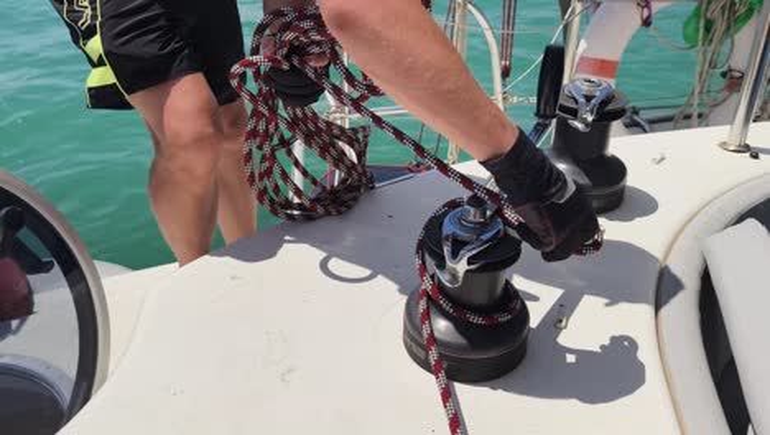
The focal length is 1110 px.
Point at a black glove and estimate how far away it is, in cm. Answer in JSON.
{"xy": [543, 201], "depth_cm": 125.9}
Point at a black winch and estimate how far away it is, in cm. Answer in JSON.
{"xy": [474, 290], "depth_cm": 125.5}
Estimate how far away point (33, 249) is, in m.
1.50
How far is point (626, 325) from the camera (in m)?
1.34
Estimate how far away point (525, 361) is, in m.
1.30
